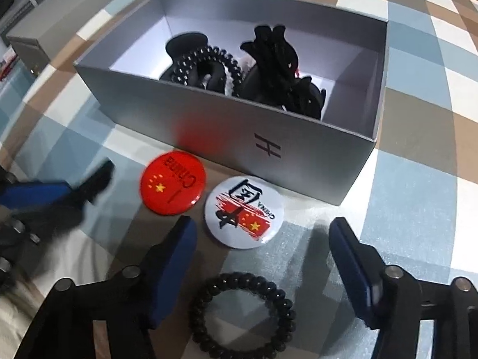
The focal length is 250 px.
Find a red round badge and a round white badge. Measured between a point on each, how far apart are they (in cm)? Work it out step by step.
Red round badge: pixel (173, 181), depth: about 14.1 cm
Round white badge: pixel (244, 209), depth: about 13.0 cm
Difference in the image plane: about 4.5 cm
Depth difference = 14.1 - 13.0 = 1.1 cm
Distance = sqrt(difference in the image plane^2 + depth difference^2) = sqrt(4.5^2 + 1.1^2) = 4.6 cm
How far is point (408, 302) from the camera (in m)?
0.057
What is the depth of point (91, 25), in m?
0.277
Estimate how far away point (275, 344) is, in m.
0.095
